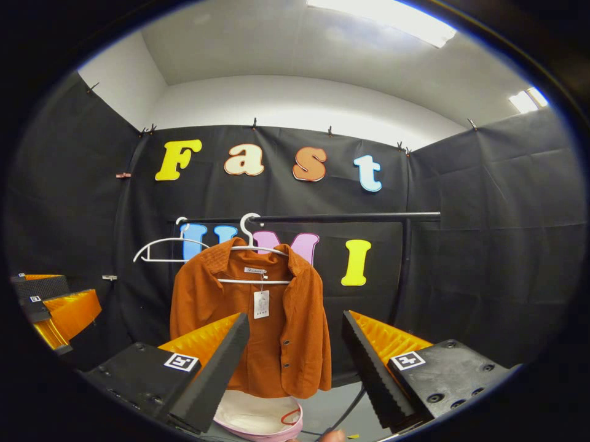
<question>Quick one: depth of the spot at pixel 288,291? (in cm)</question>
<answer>44.4 cm</answer>
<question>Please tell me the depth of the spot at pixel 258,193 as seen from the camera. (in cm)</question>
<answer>104.5 cm</answer>
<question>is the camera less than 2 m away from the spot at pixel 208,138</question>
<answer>Yes</answer>
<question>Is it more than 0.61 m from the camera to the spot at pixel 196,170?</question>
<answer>Yes</answer>
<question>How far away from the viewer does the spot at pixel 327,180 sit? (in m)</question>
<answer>1.118 m</answer>
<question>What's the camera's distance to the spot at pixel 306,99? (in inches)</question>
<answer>57.2 in</answer>
